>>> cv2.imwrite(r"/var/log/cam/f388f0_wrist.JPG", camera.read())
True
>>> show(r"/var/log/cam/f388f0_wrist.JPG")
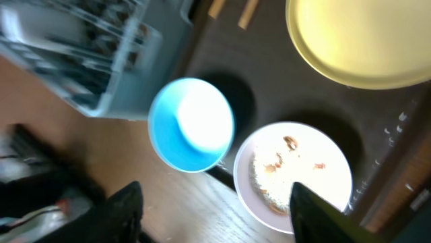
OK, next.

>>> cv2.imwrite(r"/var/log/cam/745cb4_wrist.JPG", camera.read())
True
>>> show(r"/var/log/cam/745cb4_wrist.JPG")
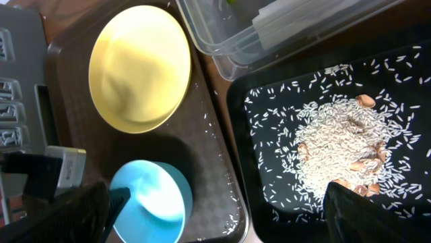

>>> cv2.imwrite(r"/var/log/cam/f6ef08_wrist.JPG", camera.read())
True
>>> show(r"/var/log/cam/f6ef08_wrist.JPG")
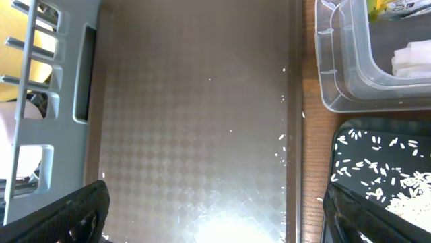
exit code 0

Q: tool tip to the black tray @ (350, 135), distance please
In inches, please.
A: 7.5 inches
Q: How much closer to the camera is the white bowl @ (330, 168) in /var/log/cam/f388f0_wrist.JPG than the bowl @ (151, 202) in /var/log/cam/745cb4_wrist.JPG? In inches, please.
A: 2.5 inches
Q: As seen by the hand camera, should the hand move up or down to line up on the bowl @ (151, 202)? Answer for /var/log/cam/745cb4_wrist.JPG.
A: Down
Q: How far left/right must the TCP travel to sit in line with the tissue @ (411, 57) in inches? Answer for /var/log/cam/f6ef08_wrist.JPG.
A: Right: 6.9 inches
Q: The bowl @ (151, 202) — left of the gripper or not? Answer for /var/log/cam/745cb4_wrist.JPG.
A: Yes
